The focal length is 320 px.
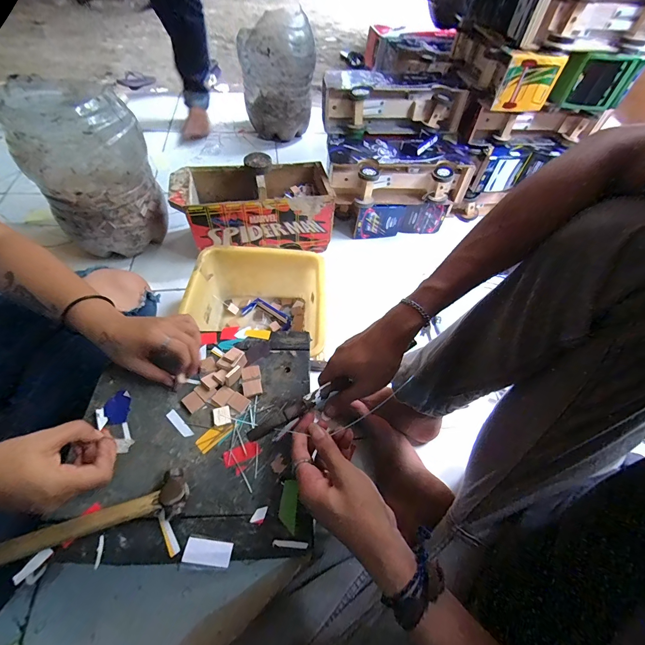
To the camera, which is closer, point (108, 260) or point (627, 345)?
point (627, 345)

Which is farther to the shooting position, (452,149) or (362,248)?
(362,248)

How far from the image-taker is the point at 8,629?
0.419 m

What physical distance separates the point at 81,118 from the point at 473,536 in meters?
0.898

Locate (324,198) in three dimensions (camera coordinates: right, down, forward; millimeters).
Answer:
(4, -294, 755)

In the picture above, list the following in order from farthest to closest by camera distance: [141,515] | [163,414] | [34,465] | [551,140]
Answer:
1. [551,140]
2. [163,414]
3. [141,515]
4. [34,465]

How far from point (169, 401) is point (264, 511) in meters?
0.179

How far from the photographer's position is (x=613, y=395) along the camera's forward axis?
0.994 feet

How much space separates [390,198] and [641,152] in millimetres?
627

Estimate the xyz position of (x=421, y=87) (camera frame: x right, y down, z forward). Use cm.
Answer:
(24.9, -59.2, 79.7)

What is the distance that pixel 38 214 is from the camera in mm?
847

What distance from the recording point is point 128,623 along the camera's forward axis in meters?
0.437

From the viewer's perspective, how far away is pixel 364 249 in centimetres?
115.3

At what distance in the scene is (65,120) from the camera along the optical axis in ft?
1.844

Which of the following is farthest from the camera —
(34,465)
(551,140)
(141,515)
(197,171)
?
(551,140)

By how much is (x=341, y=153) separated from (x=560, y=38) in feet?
1.693

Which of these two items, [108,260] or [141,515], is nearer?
[141,515]

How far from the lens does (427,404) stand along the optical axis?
1.609ft

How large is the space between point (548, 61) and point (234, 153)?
2.982ft

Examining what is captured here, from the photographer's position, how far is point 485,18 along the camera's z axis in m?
0.783

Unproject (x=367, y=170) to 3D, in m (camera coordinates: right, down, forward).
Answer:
(0.109, -0.371, 0.776)

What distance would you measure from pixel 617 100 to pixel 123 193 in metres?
1.191

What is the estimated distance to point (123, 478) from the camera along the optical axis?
0.357 m
